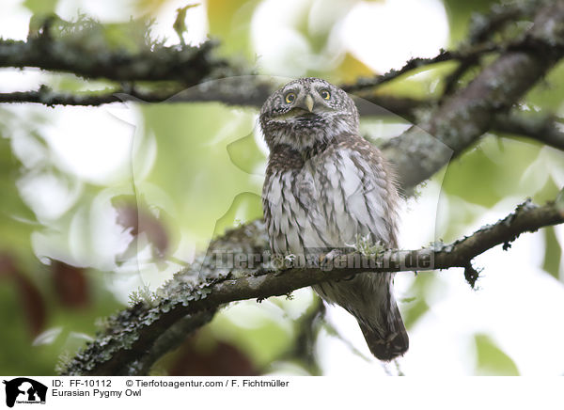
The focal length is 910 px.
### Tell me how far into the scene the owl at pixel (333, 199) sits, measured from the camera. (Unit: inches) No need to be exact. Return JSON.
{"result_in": 20}

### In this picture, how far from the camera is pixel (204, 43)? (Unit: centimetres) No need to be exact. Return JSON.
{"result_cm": 58}

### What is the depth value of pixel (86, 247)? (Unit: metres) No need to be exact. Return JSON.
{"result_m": 0.61}

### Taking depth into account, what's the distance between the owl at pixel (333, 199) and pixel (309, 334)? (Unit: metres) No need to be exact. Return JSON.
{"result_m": 0.16}

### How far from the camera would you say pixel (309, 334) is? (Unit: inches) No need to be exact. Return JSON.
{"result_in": 26}

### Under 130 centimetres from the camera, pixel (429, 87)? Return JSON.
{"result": true}

